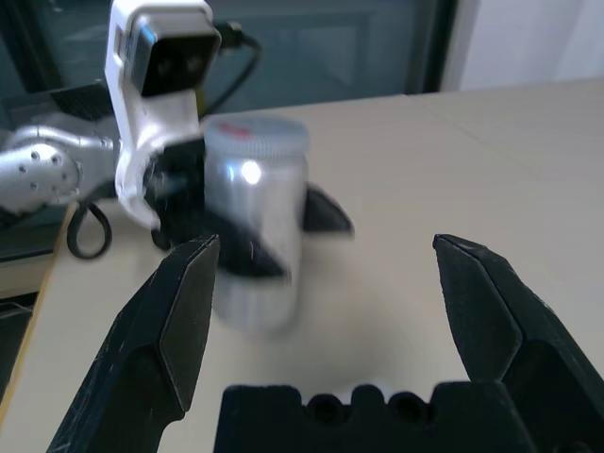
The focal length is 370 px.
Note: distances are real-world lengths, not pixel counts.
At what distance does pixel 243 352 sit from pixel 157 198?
136 mm

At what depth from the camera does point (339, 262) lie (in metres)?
0.353

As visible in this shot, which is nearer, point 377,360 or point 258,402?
point 258,402

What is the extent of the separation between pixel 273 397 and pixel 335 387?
20.1 centimetres

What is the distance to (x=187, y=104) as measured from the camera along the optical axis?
21.5 cm

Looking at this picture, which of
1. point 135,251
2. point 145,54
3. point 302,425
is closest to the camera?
point 302,425

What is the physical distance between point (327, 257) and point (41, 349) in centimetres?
24.7

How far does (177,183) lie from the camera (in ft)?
0.654

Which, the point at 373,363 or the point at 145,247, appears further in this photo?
the point at 145,247

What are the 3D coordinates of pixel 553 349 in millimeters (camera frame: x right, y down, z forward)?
(51, 24, 71)

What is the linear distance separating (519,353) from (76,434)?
0.272ft

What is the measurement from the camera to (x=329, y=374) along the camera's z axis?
0.254 meters

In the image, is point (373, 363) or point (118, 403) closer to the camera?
point (118, 403)

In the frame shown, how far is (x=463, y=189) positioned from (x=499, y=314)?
41.5cm

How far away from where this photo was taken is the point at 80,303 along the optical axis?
32.2cm

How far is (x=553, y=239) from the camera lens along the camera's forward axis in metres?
0.370

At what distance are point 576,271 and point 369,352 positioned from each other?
21.6 centimetres

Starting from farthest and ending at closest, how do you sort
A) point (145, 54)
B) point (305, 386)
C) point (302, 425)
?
1. point (305, 386)
2. point (145, 54)
3. point (302, 425)

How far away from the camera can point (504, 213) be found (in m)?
0.411

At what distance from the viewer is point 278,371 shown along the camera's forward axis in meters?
0.260

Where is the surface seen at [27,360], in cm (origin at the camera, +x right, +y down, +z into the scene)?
(-19.8, 10.0, 27.1)

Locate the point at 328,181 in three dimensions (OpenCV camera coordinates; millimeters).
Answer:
(44, -58, 487)

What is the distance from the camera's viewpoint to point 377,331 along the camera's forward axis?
28.3 cm
